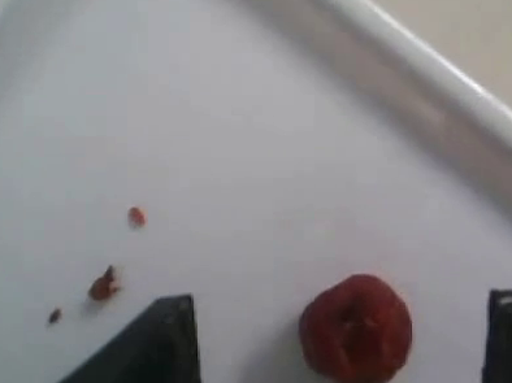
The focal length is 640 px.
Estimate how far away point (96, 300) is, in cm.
16.0
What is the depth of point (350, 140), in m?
0.156
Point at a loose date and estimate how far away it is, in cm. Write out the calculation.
Pixel: (356, 330)
Edges: (318, 373), (396, 295)
Size in pixels = sqrt((396 - 318)^2 + (373 - 295)^2) = 110 px
Physical size: about 2.4 cm
Depth = focal length * physical size / size in pixels = 640 * 2.4 / 110 = 14.0 cm
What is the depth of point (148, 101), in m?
0.160
